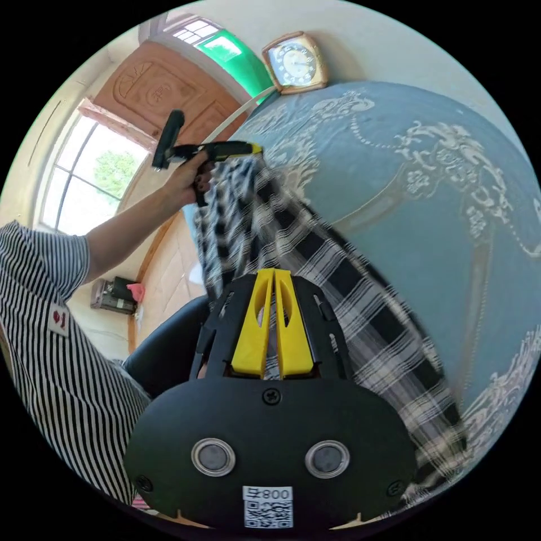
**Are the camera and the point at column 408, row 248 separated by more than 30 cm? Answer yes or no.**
no

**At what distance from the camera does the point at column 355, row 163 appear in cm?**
19.1

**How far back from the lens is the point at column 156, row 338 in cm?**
24.4

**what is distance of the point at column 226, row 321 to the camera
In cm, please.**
7.6

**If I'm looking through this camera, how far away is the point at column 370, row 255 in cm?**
15.4

